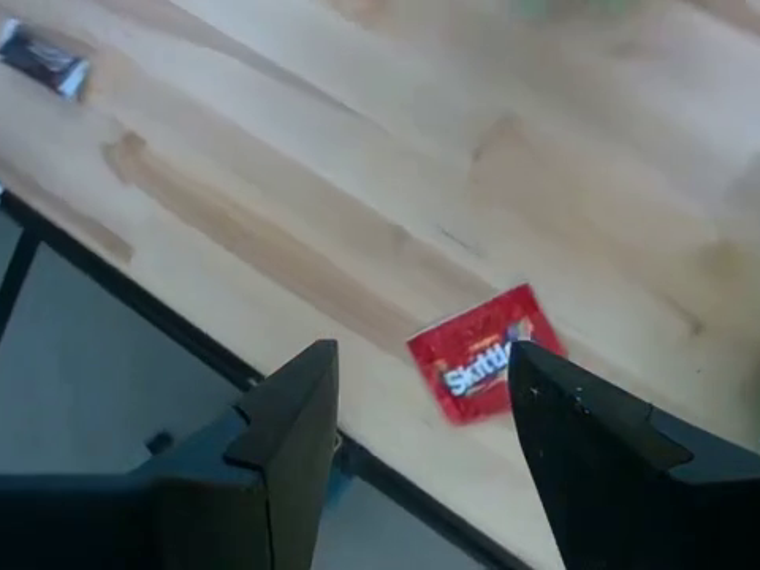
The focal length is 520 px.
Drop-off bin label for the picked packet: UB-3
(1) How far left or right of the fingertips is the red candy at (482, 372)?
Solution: About 4.6 cm right.
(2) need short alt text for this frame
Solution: A wrist-camera view of a dark two-finger gripper above a light wooden table with a couple of small snack packets on it.
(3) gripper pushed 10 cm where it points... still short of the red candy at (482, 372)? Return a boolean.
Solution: True
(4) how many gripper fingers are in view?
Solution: There are two gripper fingers in view.
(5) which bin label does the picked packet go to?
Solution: The picked packet goes to bin UB-3.
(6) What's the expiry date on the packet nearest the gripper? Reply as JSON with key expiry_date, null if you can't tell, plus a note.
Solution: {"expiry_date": null, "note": "can't tell the expiry date from this photo"}
